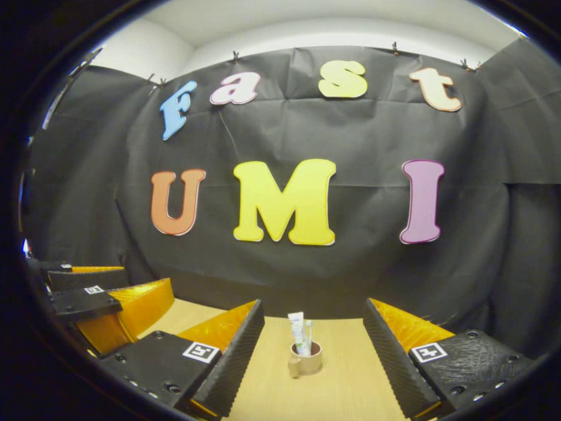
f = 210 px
Measured in 3D, the distance from the spot at pixel (446, 273) to the spot at pixel (181, 328) is 974 millimeters.
The depth of the spot at pixel (446, 273) is 513 millimeters.
The range from the camera to the spot at pixel (181, 328) is 530 millimeters.
Looking through the camera, the spot at pixel (272, 275) is about 650 millimeters away.
Looking through the camera, the spot at pixel (379, 250) is about 575 millimeters away.
From where the picture was taken, the spot at pixel (240, 194) is about 698 millimeters away.
Along the camera's viewing axis, the spot at pixel (347, 258) is 598 millimeters out.
Between the spot at pixel (347, 258) and the spot at pixel (272, 275), the distance is 255 millimeters.
